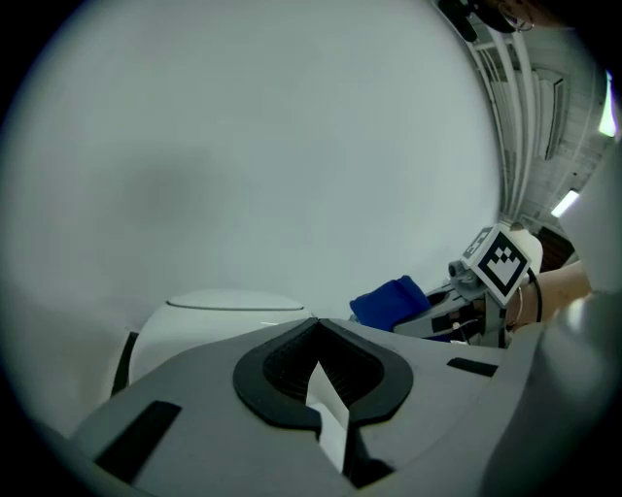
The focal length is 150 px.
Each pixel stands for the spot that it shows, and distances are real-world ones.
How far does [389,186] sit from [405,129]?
264 mm

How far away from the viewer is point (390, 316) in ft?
0.605

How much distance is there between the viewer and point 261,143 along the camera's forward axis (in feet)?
1.100

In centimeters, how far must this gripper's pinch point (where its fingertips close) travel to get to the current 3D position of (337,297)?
64.7

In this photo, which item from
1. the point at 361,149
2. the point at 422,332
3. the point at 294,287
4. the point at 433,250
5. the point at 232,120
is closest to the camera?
the point at 422,332

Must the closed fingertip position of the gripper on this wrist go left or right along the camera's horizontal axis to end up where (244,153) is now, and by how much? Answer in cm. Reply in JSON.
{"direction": "left", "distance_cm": 19.5}

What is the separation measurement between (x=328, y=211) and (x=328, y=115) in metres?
0.312

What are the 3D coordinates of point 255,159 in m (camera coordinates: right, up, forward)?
(-0.162, 0.243, 0.351)

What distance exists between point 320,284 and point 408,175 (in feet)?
2.109

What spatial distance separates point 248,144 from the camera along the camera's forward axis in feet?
1.065

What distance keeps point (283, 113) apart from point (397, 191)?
0.539 meters

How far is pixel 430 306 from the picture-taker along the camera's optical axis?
174 millimetres

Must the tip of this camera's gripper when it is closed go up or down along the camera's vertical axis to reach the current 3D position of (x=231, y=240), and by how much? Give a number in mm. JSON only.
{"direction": "up", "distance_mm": 78}

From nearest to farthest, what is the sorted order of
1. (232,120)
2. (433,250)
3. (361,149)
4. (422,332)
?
(422,332) < (232,120) < (361,149) < (433,250)

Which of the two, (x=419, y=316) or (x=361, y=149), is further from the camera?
(x=361, y=149)

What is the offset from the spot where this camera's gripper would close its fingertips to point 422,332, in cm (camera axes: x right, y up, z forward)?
(13.7, -6.0, 4.5)

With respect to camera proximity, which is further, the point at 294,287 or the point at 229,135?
the point at 294,287

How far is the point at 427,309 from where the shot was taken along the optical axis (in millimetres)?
171

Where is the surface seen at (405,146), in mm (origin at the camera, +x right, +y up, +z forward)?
(386, 431, 485)

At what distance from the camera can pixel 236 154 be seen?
32.8cm

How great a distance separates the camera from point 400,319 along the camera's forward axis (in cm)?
17.7

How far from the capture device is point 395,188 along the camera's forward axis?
22.19 inches

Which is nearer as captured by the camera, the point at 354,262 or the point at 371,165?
the point at 371,165

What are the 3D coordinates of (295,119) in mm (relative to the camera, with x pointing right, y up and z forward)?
(-51, 361, 333)

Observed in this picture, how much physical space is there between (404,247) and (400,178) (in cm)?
38.7

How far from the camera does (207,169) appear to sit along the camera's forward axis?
315 millimetres

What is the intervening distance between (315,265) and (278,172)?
1.214ft
